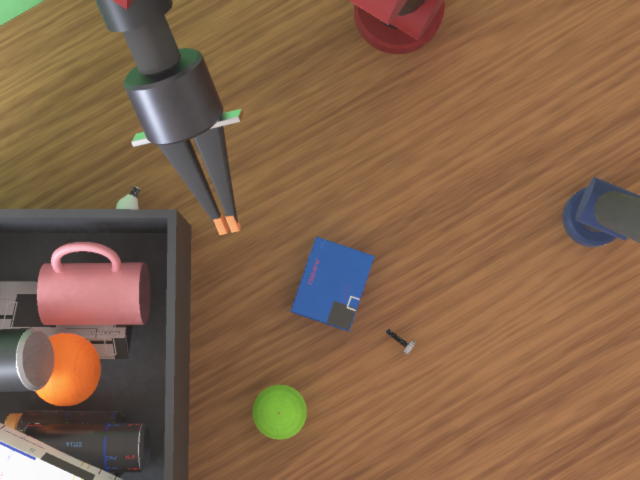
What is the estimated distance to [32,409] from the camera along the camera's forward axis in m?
1.54

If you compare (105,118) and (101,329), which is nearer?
(101,329)

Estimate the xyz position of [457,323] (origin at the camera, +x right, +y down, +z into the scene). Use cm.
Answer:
(16.3, 9.9, 155.2)

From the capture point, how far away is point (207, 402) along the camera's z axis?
5.060ft

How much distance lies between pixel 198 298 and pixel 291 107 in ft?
0.84

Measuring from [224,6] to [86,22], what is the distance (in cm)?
16.8

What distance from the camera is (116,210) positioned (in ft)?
4.57

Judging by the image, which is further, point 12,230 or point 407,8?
point 12,230

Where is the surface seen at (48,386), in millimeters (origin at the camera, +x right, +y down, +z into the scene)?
(-291, 157, 1405)

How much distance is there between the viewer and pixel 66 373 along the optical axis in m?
1.40

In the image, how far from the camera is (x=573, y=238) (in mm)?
1548

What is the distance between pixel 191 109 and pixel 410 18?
36.8cm

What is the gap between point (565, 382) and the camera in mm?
1546

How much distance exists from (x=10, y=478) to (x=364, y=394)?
0.43 metres

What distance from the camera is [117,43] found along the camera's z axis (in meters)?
1.58

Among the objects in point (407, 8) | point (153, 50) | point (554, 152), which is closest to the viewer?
point (153, 50)

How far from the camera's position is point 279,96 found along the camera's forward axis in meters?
1.58
